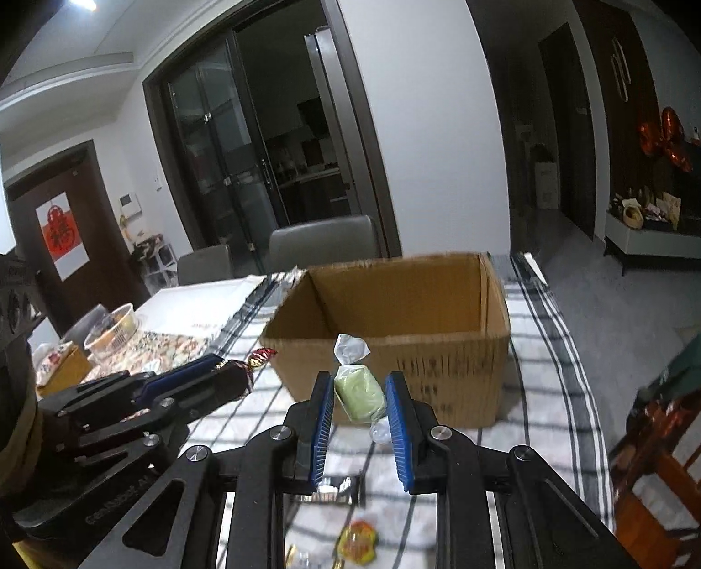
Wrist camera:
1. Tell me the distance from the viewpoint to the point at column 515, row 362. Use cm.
32.9 cm
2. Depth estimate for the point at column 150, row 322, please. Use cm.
81.1 cm
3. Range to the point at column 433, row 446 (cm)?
7.0 cm
